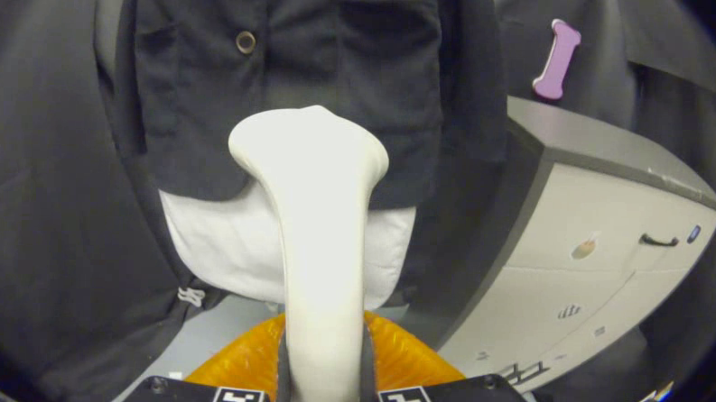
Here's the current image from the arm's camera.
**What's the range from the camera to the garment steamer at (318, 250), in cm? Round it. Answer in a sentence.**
In this image, the depth of the garment steamer at (318, 250) is roughly 13 centimetres.

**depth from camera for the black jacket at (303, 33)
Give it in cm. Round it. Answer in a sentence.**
The z-distance from the camera to the black jacket at (303, 33) is 23 centimetres.

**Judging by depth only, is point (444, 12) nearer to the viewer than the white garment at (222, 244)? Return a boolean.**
True

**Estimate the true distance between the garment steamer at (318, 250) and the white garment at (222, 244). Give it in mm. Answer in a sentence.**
Measured point to point, the garment steamer at (318, 250) and the white garment at (222, 244) are 262 millimetres apart.

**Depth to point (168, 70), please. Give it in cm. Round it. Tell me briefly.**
The camera sees point (168, 70) at a depth of 24 centimetres.

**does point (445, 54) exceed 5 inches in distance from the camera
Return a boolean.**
True

